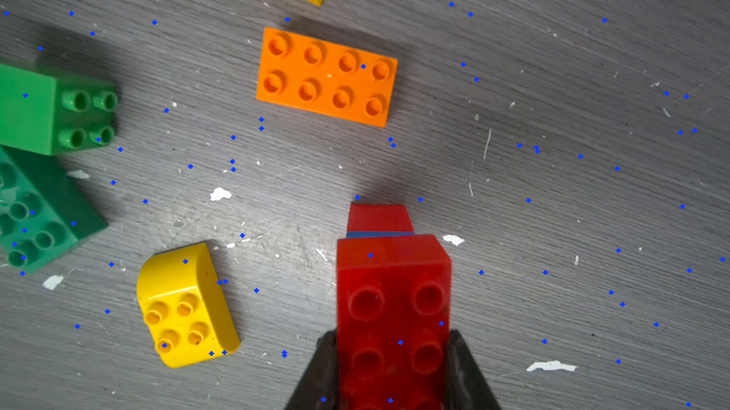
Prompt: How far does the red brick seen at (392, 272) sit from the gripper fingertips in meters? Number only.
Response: 0.029

